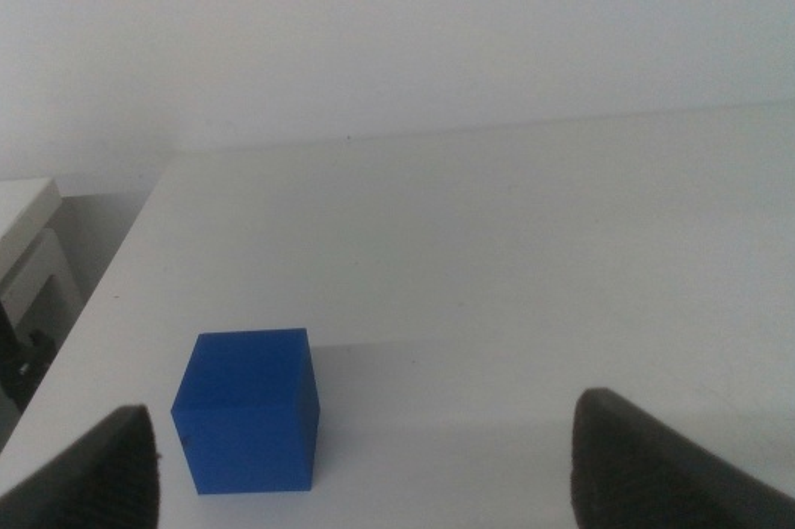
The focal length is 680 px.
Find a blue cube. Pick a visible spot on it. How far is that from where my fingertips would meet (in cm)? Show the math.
Where the fingertips would meet: at (372, 450), depth ≈ 11.9 cm
Blue cube: at (248, 411), depth ≈ 25.2 cm
Forward = object depth − fingertip depth = 25.2 − 11.9 = 13.3 cm
Right of the fingertips ≈ -4.1 cm
Down from the fingertips ≈ 2.0 cm
Distance = √(forward² + right² + down²) = √(13.3² + (-4.1)² + 2.0²) = 14.1 cm
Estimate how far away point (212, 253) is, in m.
0.46
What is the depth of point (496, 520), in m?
0.26
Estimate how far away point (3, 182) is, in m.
0.58
